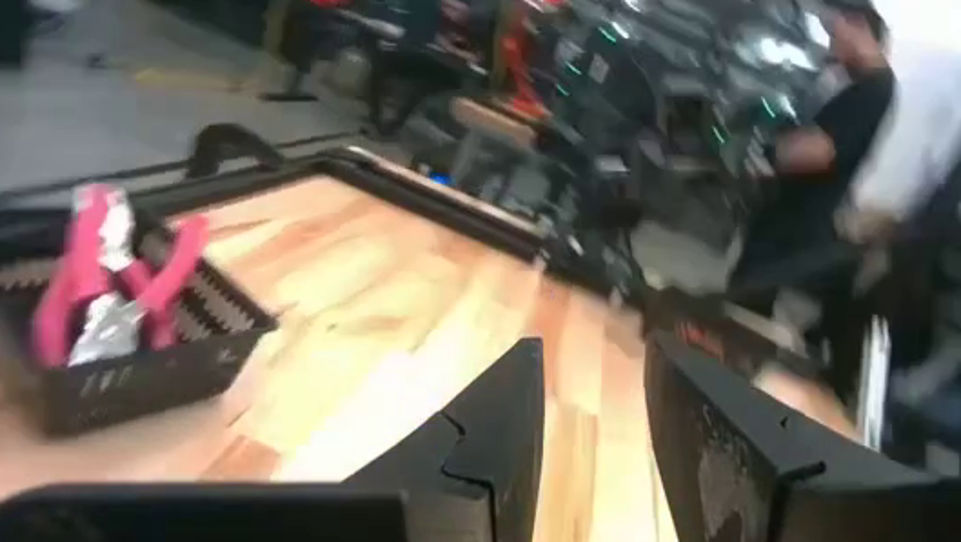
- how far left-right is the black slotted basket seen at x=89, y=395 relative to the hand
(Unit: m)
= 0.215 to the left
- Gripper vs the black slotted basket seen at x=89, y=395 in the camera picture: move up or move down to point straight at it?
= down
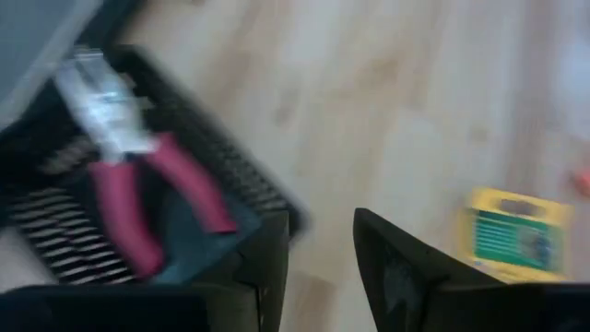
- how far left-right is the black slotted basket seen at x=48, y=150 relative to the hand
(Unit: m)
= 0.170 to the left
